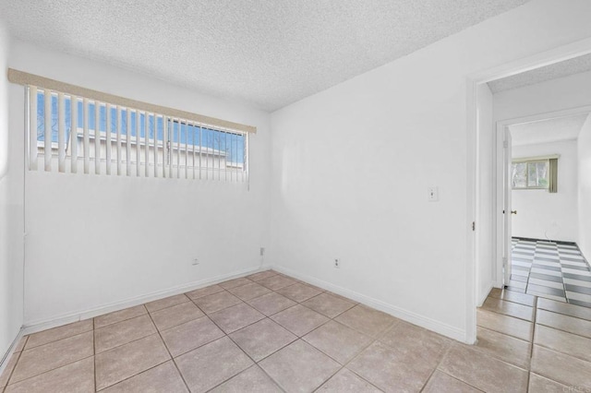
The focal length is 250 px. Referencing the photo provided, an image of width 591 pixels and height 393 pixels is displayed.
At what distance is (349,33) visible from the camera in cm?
201

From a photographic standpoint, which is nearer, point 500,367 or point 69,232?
point 500,367

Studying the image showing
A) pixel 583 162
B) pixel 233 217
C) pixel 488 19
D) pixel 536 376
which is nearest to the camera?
pixel 536 376

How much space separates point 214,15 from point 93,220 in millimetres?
2193

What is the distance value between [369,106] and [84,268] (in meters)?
3.29

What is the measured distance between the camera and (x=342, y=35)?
2.03 meters

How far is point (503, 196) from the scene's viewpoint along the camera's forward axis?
123 inches

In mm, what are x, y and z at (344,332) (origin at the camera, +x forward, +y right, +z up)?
(2109, 425, -1171)

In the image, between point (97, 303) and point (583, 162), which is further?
point (583, 162)

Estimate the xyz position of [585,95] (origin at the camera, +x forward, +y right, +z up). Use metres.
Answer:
(2.57, 3.04, 1.06)

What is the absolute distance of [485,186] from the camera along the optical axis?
2855mm

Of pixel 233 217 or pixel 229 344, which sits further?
pixel 233 217

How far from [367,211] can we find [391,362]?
53.8 inches

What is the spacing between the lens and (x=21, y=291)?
206 cm

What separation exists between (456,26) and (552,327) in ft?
8.83

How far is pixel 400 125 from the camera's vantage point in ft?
7.82

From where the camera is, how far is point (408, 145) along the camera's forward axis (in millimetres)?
2326

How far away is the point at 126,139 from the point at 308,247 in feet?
8.10

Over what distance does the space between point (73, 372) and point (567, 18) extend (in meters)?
3.96

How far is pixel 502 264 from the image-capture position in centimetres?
314

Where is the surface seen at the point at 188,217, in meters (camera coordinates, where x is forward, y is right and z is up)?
(3.04, -1.32, -0.26)

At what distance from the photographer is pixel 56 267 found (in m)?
2.23

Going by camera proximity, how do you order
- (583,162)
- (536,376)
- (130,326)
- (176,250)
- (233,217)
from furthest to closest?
1. (583,162)
2. (233,217)
3. (176,250)
4. (130,326)
5. (536,376)
